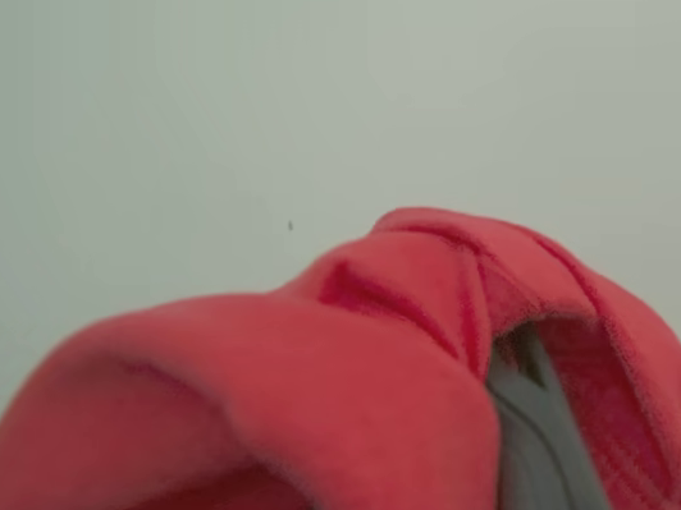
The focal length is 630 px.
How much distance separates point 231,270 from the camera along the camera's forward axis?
57.7 cm

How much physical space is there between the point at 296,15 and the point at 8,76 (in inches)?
9.10

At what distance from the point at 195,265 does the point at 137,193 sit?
7.5 cm

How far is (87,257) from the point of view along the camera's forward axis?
58.1cm

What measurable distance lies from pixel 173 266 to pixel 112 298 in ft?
0.19

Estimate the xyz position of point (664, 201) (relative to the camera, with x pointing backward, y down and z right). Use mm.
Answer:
(-541, -51, 298)

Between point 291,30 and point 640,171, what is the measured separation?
33.0 centimetres

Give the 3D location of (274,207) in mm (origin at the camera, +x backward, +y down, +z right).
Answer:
(-565, -41, -55)

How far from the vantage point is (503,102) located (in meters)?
0.54

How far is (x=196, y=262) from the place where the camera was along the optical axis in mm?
578

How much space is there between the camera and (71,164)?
1.862 feet

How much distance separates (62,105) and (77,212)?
3.43 inches

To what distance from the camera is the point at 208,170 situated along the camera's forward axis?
1.845 ft

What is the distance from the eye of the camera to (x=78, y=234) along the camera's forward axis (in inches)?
22.74

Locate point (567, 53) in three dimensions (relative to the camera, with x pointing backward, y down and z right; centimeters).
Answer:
(-52.3, -17.8, 19.5)

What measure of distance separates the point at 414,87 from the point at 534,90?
4.15 inches

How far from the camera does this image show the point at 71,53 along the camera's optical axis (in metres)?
0.55

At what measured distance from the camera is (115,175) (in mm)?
567
